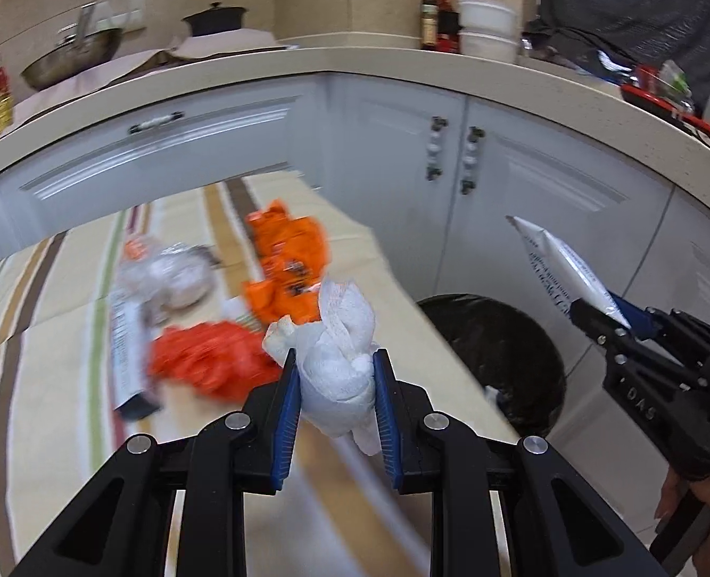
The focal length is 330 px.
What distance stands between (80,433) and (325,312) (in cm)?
19.6

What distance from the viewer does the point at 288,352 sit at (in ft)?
0.371

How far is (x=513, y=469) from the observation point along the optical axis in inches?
2.63

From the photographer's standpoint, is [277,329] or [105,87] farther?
[105,87]

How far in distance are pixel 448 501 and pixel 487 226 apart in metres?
0.536

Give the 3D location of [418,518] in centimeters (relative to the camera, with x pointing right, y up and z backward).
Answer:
(3.3, -11.5, -13.4)

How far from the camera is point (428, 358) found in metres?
0.211

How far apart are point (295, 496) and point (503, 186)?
0.494 meters

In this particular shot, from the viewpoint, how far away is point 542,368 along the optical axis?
0.436 m

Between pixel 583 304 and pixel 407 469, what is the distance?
174 mm

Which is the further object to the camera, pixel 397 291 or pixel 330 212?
pixel 330 212

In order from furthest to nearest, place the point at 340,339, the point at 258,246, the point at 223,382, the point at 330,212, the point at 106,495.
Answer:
the point at 330,212
the point at 258,246
the point at 223,382
the point at 340,339
the point at 106,495

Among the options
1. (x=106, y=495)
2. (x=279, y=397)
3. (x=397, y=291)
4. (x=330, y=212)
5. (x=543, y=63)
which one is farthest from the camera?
(x=543, y=63)

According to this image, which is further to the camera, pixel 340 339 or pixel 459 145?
pixel 459 145

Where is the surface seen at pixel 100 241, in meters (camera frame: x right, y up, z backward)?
(-0.315, 0.057, -0.315)

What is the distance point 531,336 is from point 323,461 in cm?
42.3

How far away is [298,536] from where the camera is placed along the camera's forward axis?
0.125 m

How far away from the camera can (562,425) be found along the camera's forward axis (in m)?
0.520

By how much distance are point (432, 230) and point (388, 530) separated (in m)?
0.580

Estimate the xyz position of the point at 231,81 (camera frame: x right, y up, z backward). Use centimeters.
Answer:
(-24.9, 42.2, -54.0)

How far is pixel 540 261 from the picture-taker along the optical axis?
21.1 centimetres

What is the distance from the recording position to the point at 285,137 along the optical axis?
2.346ft

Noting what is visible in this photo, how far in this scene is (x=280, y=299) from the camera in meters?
0.206
